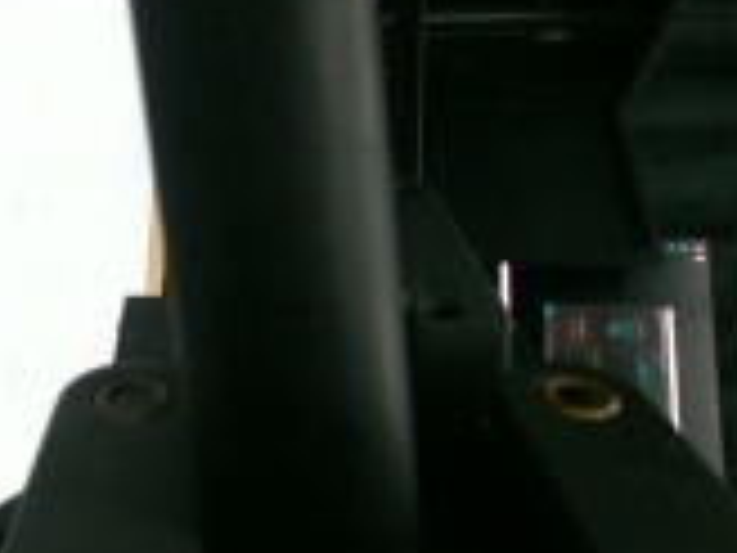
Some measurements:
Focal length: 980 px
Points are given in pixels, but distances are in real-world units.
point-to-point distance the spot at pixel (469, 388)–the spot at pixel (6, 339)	10 inches
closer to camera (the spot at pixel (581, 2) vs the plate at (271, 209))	the plate at (271, 209)
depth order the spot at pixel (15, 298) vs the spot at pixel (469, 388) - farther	the spot at pixel (15, 298)
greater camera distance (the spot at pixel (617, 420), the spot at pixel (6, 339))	the spot at pixel (6, 339)
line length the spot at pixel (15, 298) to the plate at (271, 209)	11 inches
